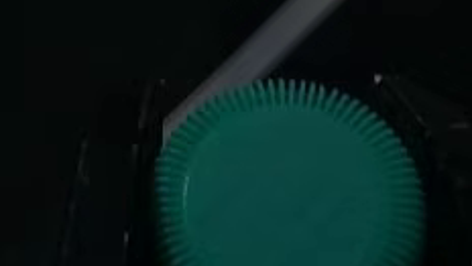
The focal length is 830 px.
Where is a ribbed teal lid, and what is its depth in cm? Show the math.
Pixel: (289, 197)
Endpoints: (159, 225), (424, 225)
Span in pixels = 424 - 159 = 265 px
Real span ≈ 2.5 cm
Distance from the camera = focal length × real span / span in pixels = 830 × 2.5 / 265 = 7.8 cm
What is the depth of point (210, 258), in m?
0.077
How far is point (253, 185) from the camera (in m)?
0.081
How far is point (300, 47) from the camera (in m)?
0.846
